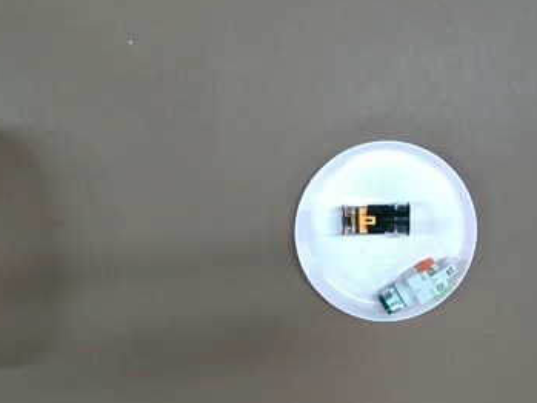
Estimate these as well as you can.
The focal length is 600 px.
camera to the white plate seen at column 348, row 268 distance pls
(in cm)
about 62.8 cm
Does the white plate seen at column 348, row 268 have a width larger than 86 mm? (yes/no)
yes
